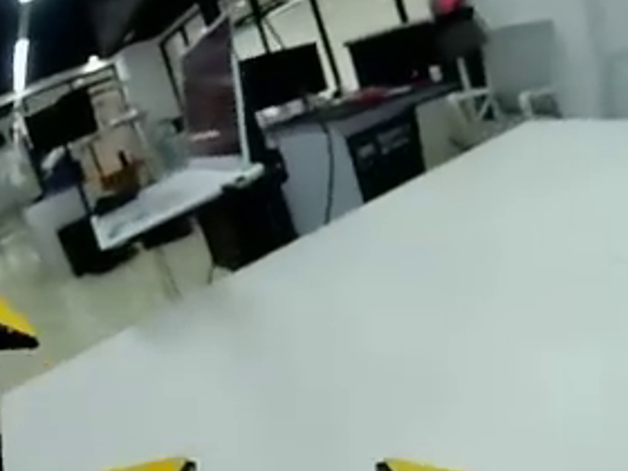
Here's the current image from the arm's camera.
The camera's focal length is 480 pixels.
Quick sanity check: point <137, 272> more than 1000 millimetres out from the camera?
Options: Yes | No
Yes
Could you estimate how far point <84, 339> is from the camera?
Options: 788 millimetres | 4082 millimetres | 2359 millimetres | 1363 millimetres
2359 millimetres
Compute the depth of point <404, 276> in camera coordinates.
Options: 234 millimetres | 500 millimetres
500 millimetres
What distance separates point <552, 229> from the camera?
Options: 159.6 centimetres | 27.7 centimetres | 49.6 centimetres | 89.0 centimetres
49.6 centimetres
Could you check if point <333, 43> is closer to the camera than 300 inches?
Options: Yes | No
Yes
